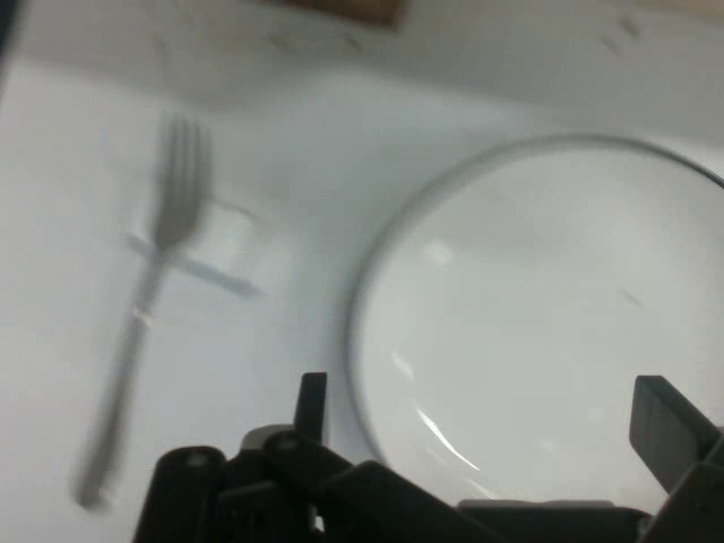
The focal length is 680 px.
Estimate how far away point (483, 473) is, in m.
0.302
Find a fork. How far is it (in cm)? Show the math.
Position in the image: (184, 174)
Edge pixels: (101, 502), (193, 124)
Apparent size = √((193 - 101)² + (502 - 124)²) = 389 px
Real size ≈ 19.3 cm
Depth = focal length · real size / apparent size = 680 · 19.3 / 389 = 33.7 cm
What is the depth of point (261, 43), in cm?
34.6
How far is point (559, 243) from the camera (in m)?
0.307
